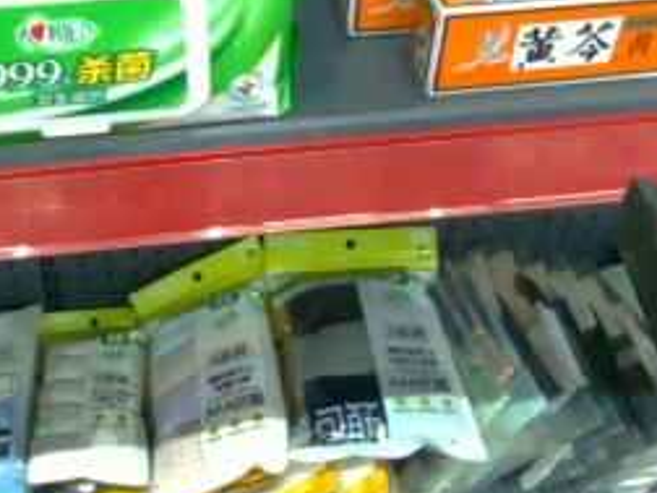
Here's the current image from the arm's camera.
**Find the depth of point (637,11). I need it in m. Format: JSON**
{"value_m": 0.414}

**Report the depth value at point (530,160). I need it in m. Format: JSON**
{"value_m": 0.420}

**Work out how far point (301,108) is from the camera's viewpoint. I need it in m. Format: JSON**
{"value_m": 0.397}

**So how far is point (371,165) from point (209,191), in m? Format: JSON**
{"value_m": 0.077}

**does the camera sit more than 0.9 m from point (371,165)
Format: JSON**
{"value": false}

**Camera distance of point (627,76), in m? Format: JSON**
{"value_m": 0.440}

